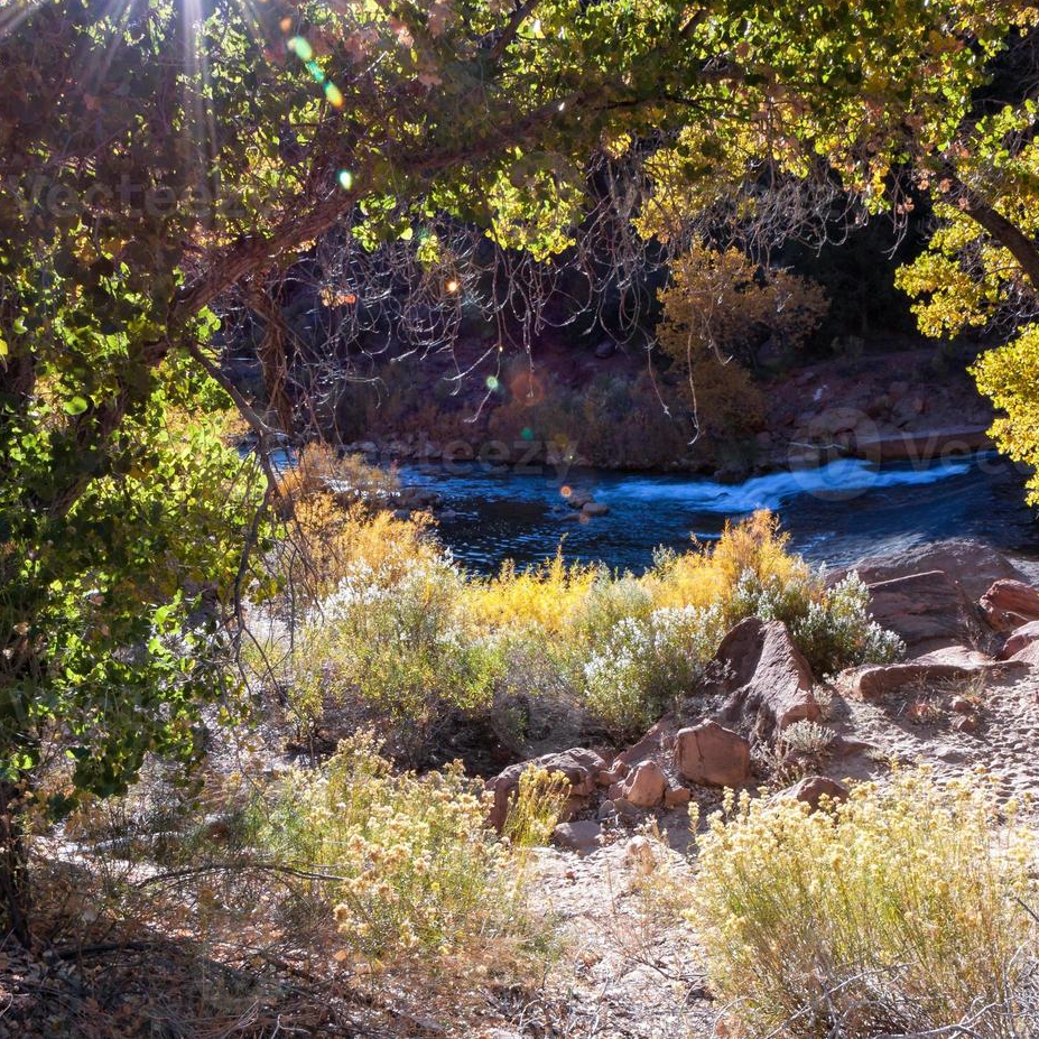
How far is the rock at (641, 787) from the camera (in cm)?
527.0
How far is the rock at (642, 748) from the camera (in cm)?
578.1
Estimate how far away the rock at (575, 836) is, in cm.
496.5
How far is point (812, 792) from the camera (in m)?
4.527
